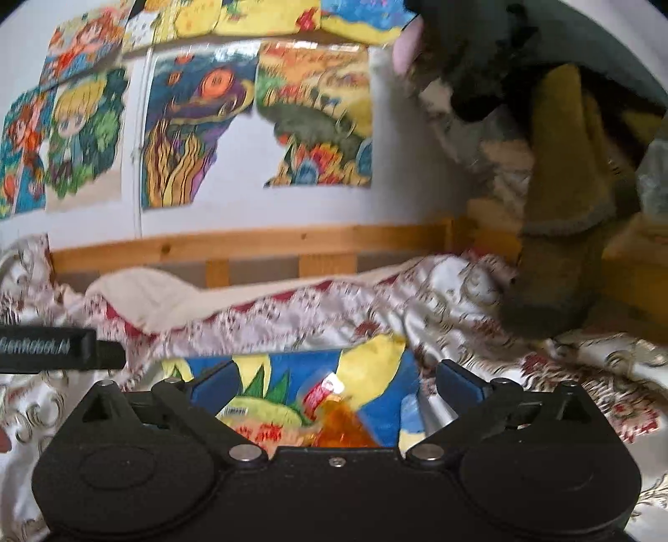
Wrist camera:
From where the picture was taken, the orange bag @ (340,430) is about 243 millimeters away.
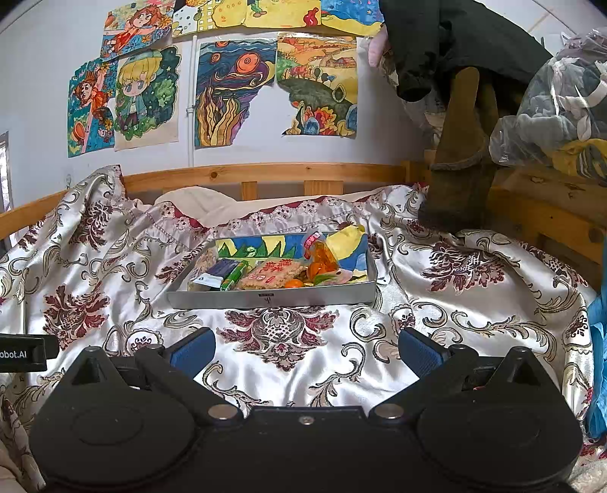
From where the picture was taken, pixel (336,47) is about 728 millimeters away.
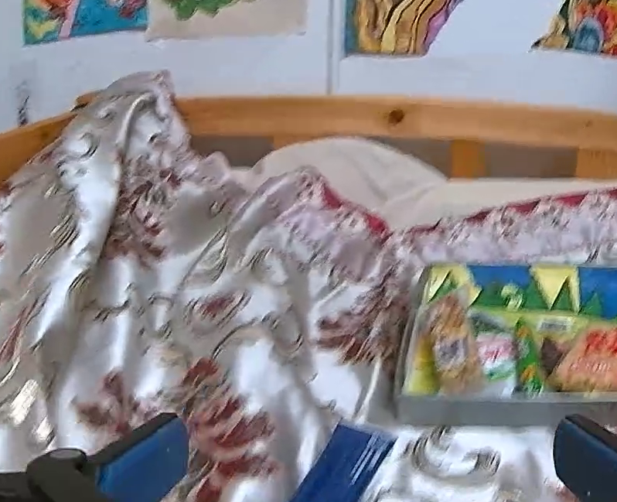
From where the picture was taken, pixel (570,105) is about 810 millimeters away.
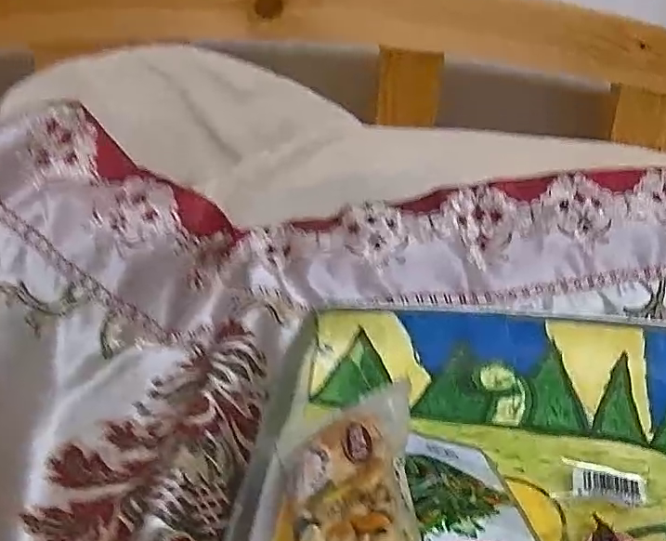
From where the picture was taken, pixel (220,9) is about 477 millimeters away.
